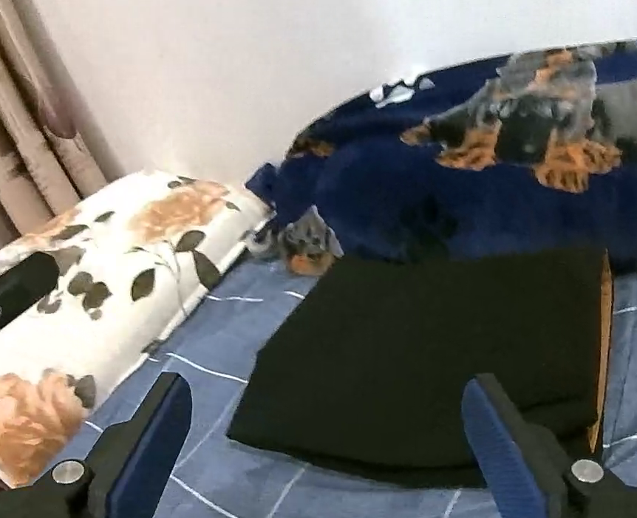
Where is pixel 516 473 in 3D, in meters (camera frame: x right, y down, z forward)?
(0.040, 0.044, 0.080)

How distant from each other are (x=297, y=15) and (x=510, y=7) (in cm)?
29.0

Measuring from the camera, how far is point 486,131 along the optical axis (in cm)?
41.1

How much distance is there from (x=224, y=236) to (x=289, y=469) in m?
0.419

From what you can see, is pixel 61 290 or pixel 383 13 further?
pixel 61 290

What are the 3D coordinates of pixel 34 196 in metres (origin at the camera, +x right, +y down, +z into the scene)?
(-0.621, -0.135, 0.847)

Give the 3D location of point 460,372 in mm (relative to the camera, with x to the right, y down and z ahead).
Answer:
(102, 82, 309)

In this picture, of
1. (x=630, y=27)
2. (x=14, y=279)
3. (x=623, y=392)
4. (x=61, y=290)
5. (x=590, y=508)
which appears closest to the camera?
(x=590, y=508)

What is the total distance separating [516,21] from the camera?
0.436 m

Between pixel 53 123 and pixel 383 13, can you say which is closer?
pixel 383 13

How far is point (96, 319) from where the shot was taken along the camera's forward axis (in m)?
0.579

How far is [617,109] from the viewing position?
0.329 metres

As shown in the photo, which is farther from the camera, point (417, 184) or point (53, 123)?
point (53, 123)

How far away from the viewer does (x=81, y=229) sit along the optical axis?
72.4cm

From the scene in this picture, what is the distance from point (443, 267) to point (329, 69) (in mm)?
353

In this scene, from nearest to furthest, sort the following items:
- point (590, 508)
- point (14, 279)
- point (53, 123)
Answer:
1. point (590, 508)
2. point (14, 279)
3. point (53, 123)

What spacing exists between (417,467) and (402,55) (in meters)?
0.482

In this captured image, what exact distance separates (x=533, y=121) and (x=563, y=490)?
0.394 metres

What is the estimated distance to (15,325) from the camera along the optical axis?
56.5 centimetres

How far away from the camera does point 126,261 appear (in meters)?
0.648

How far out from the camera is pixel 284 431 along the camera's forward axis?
13.73 inches

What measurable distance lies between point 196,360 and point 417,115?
382 millimetres

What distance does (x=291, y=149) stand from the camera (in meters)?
0.689
